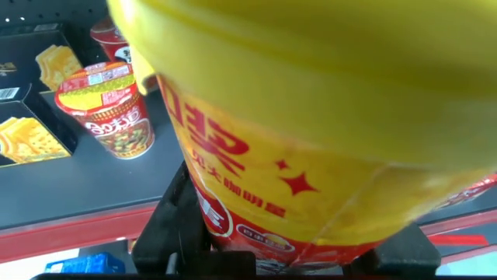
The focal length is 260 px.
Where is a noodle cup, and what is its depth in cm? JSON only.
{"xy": [109, 109], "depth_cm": 26.8}
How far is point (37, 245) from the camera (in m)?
0.30
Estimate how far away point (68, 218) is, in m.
0.29
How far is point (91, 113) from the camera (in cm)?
26.1
